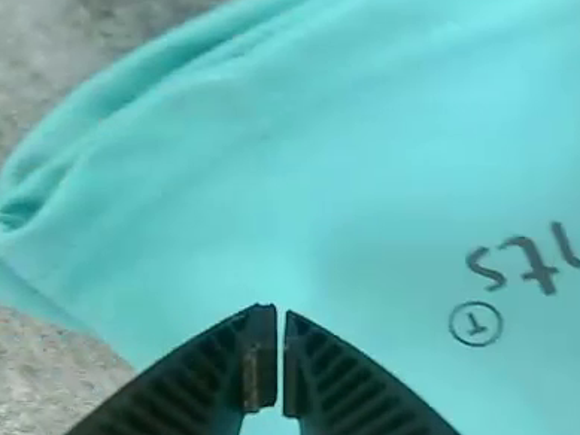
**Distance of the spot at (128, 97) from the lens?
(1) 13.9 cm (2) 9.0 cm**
1

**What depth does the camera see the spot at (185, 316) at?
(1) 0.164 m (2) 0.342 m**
1

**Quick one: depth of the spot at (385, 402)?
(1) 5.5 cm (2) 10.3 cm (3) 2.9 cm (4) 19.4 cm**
2

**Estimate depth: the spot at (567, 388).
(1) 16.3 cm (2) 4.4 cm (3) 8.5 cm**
1

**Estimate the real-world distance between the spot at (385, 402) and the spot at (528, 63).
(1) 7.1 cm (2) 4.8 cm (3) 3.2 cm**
1

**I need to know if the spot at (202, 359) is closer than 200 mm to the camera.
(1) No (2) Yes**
2

